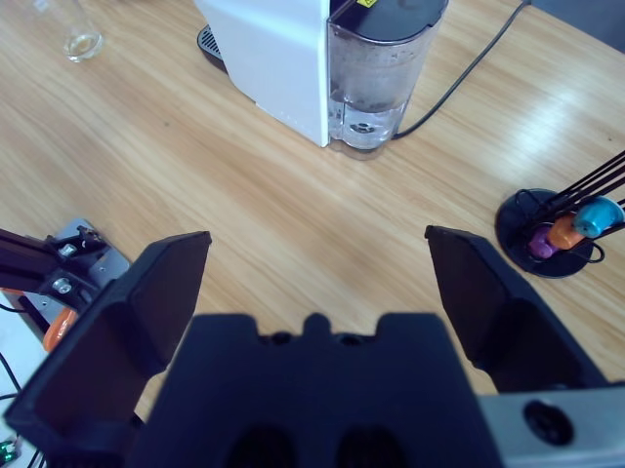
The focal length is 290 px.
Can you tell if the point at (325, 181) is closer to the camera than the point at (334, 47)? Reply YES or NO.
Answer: NO
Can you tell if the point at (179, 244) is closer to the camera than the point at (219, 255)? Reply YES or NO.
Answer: YES
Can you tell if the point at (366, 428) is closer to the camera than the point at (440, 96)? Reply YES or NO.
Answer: YES
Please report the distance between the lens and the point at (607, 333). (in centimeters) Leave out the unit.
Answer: 31.1
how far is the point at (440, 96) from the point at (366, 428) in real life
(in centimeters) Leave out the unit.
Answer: 46.7
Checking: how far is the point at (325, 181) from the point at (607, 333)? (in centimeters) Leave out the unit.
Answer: 36.6
